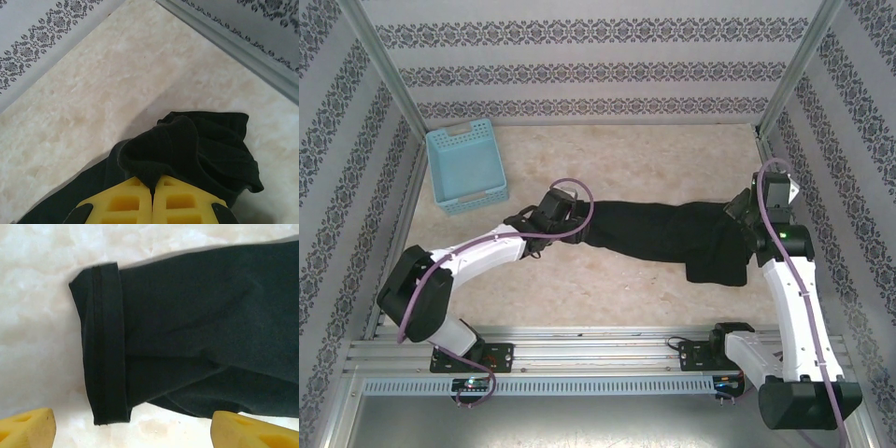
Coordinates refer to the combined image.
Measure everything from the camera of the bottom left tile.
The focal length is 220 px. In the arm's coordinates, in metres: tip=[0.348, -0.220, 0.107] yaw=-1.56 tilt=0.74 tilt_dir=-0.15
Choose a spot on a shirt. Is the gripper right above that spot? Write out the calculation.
Shirt: at (207, 341)
Spot straight below the gripper: (118, 412)
Offset right in the image ≈ 0.077 m
Offset up in the image ≈ 0.060 m
Image right, in the arm's axes = (cos(yaw), sin(yaw)) = (cos(-1.56), sin(-1.56)) = (0.011, -1.000)
Image up, in the arm's axes = (-sin(yaw), cos(yaw)) = (1.000, 0.011)
Move = offset right * image right + offset up * image up = 0.077 * (0.011, -1.000) + 0.060 * (1.000, 0.011) = (0.061, -0.076) m
New position = tip + move = (0.348, -0.220) + (0.061, -0.076) = (0.409, -0.296) m
Length of the move = sqrt(0.061^2 + (-0.076)^2) = 0.097 m
Lined up (within 0.02 m)? 0.097 >= 0.02, so no
